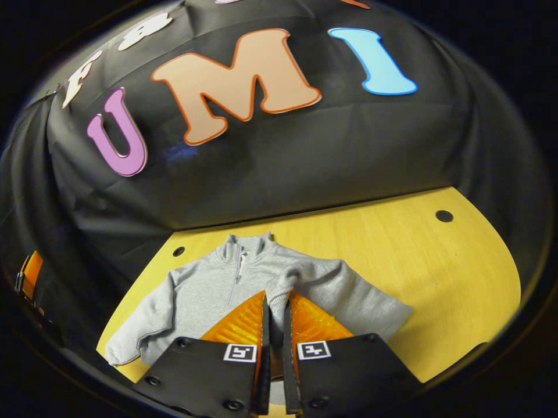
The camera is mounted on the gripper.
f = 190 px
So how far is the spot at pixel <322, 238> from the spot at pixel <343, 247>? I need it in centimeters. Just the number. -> 6.7
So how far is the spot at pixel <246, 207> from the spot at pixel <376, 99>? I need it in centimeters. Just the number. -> 53.0
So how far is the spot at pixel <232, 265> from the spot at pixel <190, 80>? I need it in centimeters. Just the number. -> 58.5
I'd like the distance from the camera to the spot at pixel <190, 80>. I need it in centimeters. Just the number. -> 34.1
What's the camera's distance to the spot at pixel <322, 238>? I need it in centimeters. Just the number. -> 46.7
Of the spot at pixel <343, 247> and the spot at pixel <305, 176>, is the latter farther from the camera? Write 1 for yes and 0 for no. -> 1
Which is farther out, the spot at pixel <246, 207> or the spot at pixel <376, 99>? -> spot at pixel <246, 207>
